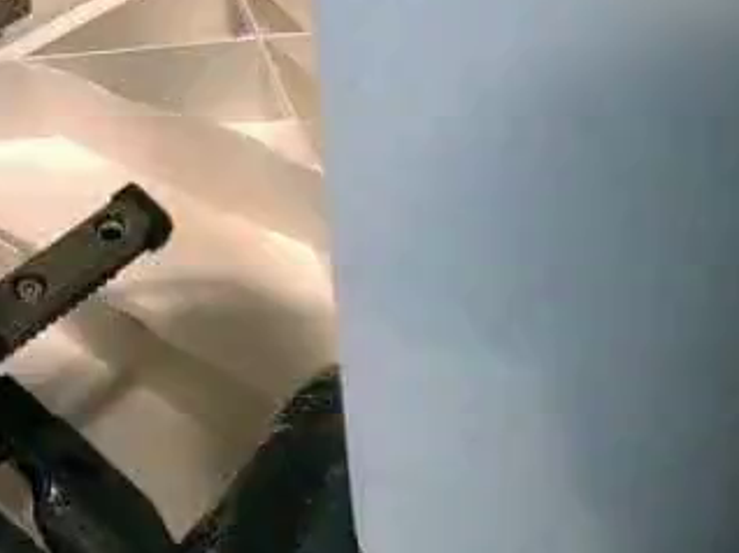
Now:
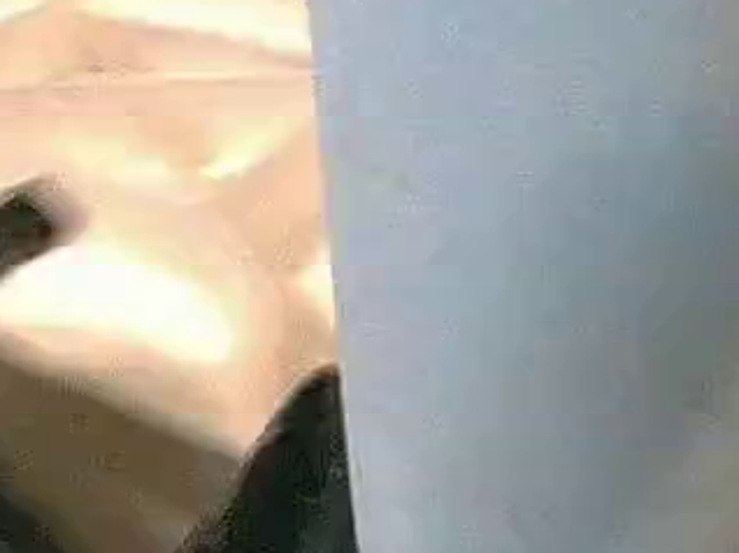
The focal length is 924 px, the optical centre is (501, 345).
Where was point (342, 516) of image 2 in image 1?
on the gripper
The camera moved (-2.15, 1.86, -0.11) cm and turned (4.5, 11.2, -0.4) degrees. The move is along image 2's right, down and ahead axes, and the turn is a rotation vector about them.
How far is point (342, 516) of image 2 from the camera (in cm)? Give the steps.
In image 1: it moves with the camera, so can't triangulate
Depth by eye ≈ 7.3 cm
